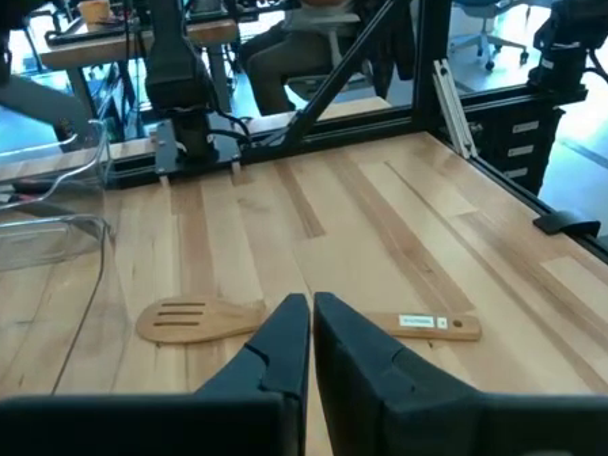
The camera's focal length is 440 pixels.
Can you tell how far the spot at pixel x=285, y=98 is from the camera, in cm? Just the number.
218.7
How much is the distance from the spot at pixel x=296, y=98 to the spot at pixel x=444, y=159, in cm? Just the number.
174.9
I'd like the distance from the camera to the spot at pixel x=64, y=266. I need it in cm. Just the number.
48.7
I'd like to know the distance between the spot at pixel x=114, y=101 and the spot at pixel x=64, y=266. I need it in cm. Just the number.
241.8
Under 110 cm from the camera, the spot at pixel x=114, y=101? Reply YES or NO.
NO
